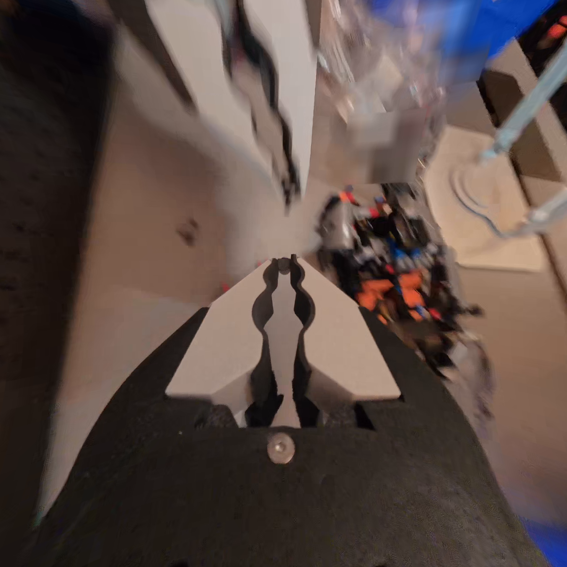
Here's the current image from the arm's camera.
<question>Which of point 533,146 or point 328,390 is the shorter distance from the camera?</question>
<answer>point 328,390</answer>
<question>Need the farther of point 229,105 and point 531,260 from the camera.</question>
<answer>point 531,260</answer>
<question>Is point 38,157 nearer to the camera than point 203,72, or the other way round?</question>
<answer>point 203,72</answer>
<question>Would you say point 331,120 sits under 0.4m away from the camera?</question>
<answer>yes</answer>
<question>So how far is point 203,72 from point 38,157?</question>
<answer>0.174m</answer>
